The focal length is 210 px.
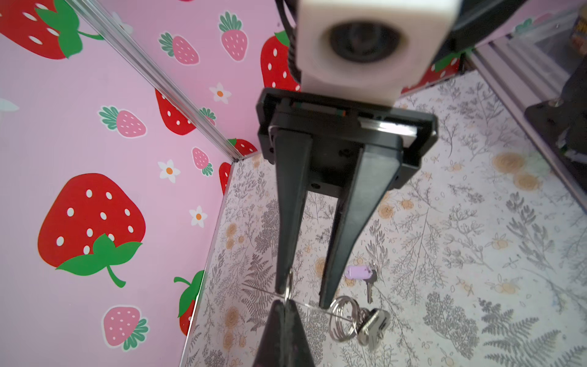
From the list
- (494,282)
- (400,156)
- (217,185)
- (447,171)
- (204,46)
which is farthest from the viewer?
(217,185)

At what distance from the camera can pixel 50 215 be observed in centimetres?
36.3

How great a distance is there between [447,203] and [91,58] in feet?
2.596

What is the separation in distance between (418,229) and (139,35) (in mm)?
748

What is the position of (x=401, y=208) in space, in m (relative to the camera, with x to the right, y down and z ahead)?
(0.225, 0.028, 0.395)

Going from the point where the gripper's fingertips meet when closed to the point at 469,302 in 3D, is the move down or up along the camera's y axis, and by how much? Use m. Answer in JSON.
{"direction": "down", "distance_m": 0.092}

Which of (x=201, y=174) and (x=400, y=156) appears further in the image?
(x=201, y=174)

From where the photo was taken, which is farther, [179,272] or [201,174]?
[201,174]

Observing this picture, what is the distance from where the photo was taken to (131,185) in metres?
0.485

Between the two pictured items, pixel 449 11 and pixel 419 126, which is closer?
pixel 449 11

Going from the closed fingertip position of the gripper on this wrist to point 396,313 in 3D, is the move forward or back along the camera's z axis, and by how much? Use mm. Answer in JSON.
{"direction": "forward", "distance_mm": 229}

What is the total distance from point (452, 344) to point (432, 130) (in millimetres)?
317

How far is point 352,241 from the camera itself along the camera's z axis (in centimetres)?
10.1

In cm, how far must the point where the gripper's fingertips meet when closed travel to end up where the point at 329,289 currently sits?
2.5

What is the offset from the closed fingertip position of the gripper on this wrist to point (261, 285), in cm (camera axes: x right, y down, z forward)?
(-5.1, 14.4, 37.2)

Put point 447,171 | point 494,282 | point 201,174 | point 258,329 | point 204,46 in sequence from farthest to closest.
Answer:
point 201,174 → point 204,46 → point 258,329 → point 447,171 → point 494,282

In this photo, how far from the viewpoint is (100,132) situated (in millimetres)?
451

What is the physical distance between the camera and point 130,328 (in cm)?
42.9

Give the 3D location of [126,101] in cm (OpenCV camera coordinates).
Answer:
(-39.5, -21.2, 51.1)

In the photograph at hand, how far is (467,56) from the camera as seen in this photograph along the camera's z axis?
0.484m

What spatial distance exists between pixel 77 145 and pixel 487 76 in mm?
859

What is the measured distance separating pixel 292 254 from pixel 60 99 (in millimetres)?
574

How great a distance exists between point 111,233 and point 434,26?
0.569 m

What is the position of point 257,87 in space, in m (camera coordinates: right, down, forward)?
(-0.080, -0.286, 0.593)

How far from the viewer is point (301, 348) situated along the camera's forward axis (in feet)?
0.216

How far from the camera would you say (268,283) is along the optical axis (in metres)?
0.460

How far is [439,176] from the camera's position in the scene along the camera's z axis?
1.273 feet
